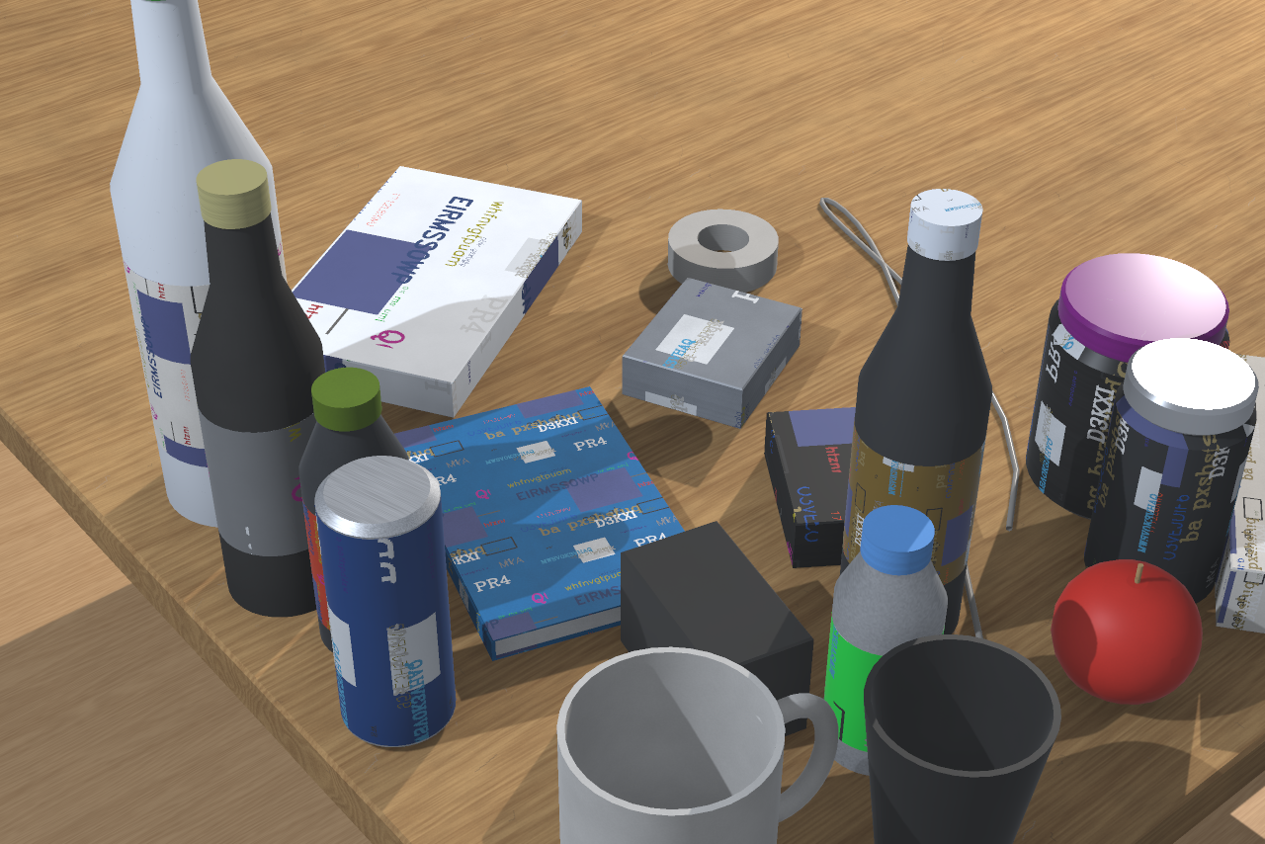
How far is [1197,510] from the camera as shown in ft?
2.972

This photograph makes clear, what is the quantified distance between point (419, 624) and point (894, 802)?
216 millimetres

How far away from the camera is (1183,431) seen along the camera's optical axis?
882 millimetres

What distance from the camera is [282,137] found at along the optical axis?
4.328 ft

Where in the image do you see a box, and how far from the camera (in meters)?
[435, 282], 1.136 meters

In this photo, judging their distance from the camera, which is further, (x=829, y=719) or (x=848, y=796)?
(x=848, y=796)

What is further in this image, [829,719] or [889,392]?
[889,392]

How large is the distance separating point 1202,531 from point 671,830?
0.336m

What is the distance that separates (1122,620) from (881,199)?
18.17 inches

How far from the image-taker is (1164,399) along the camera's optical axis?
0.880 metres

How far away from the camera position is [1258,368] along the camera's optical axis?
1048mm

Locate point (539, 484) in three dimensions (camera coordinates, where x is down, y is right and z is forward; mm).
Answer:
(33, -49, 1007)

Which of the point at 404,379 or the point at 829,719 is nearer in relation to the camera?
the point at 829,719

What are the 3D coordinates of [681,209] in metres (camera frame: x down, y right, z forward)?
(-0.138, 0.032, 1.249)

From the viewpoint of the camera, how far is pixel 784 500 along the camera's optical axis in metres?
0.989

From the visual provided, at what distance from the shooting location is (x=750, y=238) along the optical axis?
1.185 meters

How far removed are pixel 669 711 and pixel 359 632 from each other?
0.139 m

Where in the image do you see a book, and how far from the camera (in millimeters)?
(539,516), 987 millimeters

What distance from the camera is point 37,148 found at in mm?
1306
